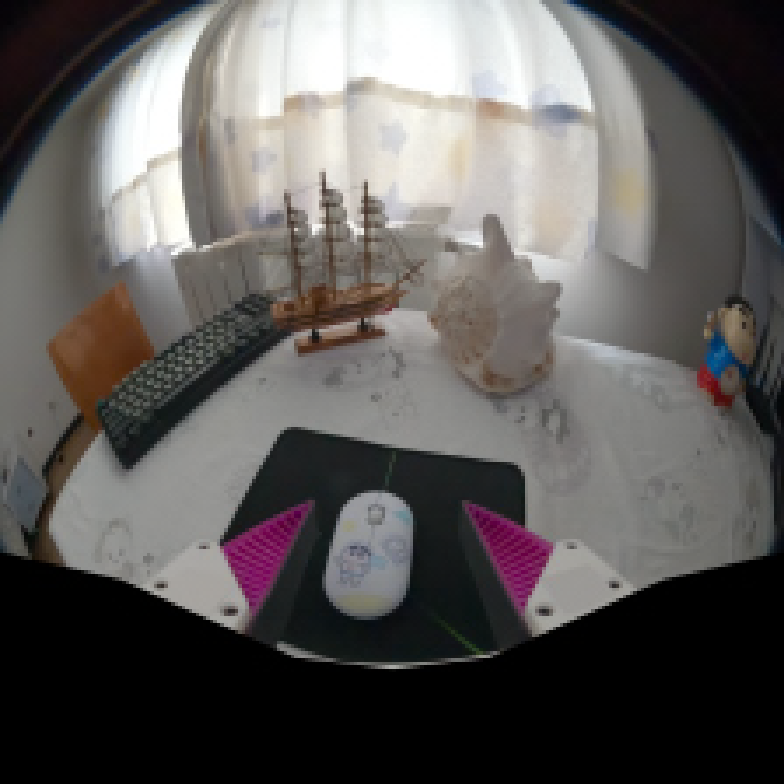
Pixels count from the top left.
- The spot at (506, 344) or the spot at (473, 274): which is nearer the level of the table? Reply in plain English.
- Of the spot at (506, 344) and the spot at (473, 274), the spot at (506, 344) is lower.
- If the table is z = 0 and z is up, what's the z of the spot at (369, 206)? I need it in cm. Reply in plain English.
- Relative to the table, the height of the spot at (369, 206) is 19.3 cm.
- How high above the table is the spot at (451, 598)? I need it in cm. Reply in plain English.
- Relative to the table, the height of the spot at (451, 598) is 0.0 cm.
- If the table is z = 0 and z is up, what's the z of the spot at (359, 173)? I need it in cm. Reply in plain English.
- Relative to the table, the height of the spot at (359, 173) is 23.8 cm.
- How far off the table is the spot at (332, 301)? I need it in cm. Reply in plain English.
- Relative to the table, the height of the spot at (332, 301) is 7.0 cm.
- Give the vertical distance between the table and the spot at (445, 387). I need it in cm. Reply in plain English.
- The spot at (445, 387) is 0.0 cm above the table.
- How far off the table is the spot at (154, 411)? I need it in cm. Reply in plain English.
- The spot at (154, 411) is 3.5 cm above the table.
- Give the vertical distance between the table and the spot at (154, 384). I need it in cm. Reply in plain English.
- Measured up from the table, the spot at (154, 384) is at 3.9 cm.
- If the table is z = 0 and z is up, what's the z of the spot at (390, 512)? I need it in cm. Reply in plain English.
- Relative to the table, the height of the spot at (390, 512) is 2.8 cm.
